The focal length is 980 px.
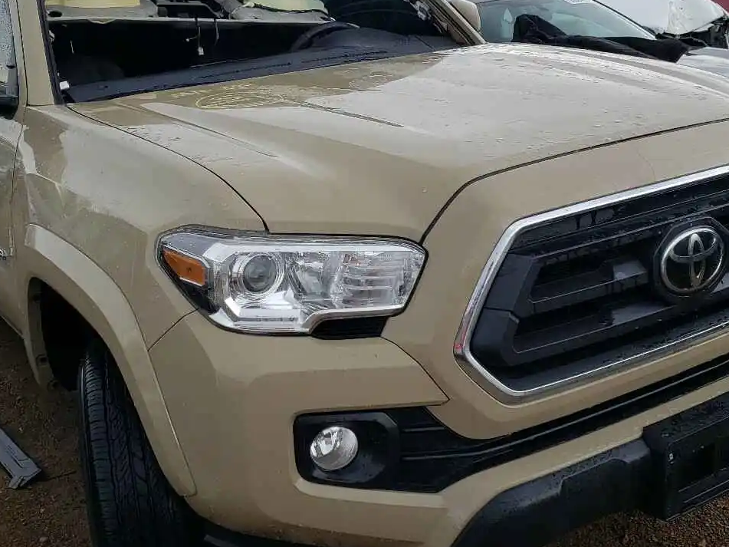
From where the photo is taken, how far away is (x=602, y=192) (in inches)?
78.8

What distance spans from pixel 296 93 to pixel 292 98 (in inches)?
3.1

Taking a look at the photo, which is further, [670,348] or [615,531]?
[615,531]

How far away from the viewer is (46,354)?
279cm

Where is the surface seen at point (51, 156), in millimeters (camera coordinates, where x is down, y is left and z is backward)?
(-316, 844, -2579)

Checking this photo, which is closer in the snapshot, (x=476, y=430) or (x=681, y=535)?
(x=476, y=430)

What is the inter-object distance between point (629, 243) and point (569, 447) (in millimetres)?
437

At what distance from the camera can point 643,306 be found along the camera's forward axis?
2.09 m

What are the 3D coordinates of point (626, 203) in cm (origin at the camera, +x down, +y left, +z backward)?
(-14, -54, -203)

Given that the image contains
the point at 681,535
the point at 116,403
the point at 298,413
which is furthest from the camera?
the point at 681,535

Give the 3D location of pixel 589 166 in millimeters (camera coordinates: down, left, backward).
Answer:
(-223, -463, -2039)

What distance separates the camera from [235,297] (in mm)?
1898

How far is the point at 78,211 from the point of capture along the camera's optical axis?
7.69ft

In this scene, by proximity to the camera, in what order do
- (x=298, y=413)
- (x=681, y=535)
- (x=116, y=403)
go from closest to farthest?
(x=298, y=413), (x=116, y=403), (x=681, y=535)

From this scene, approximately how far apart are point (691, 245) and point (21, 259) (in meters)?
1.73

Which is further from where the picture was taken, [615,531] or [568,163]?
[615,531]

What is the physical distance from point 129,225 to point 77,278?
245 mm

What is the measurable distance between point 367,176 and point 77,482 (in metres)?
1.91

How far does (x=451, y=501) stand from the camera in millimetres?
1932

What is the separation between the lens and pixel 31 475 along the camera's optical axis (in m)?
3.39

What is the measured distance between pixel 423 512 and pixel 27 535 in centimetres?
170

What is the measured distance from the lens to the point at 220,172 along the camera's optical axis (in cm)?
206

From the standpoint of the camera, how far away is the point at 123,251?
211 cm
